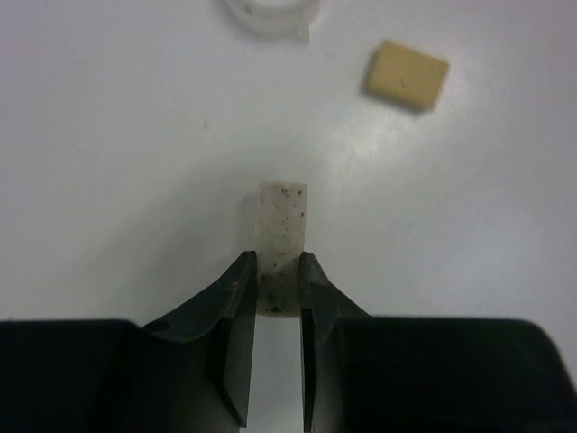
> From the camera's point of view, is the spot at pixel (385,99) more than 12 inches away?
no
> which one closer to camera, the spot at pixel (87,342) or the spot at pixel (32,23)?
the spot at pixel (87,342)
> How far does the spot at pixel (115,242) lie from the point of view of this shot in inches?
7.1 inches
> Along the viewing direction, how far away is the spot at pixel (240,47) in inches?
6.6 inches
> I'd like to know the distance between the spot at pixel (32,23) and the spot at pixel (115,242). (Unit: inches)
4.4 inches
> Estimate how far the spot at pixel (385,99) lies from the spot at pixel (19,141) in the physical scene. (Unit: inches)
7.2 inches
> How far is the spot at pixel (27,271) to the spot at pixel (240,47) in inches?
6.2 inches
